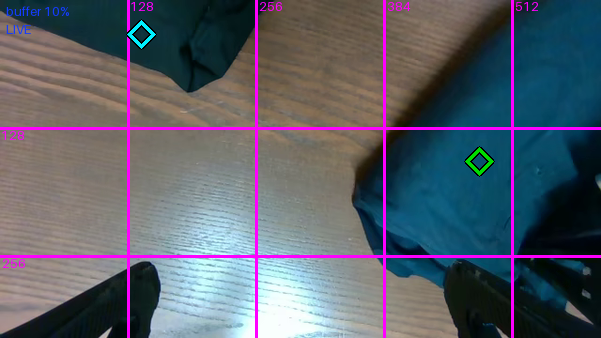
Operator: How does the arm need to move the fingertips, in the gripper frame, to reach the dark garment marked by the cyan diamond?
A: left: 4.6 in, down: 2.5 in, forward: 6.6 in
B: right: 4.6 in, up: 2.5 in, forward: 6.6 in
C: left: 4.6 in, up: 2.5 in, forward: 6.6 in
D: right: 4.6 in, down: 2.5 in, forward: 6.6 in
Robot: C
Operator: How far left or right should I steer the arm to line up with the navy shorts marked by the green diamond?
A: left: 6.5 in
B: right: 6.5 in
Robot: B
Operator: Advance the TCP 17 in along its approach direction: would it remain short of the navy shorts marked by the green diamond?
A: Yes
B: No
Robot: B
